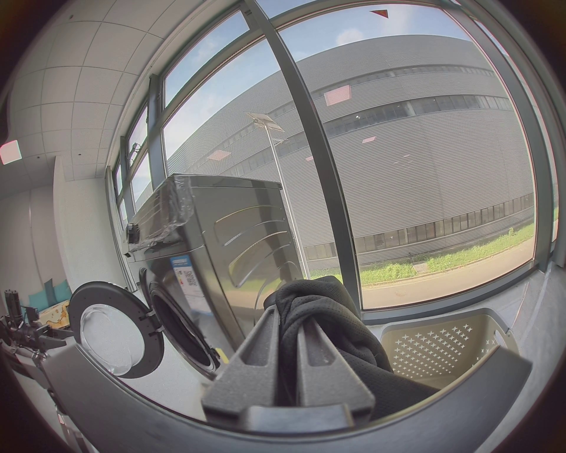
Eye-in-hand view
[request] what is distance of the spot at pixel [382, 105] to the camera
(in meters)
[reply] 0.491
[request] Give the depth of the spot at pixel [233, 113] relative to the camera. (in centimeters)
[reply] 84.3
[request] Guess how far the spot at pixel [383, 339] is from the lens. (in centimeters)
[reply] 31.8
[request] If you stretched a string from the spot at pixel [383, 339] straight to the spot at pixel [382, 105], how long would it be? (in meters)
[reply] 0.879
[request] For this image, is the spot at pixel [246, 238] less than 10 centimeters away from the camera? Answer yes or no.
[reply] No
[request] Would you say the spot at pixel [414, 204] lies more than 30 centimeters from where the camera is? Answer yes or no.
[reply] Yes
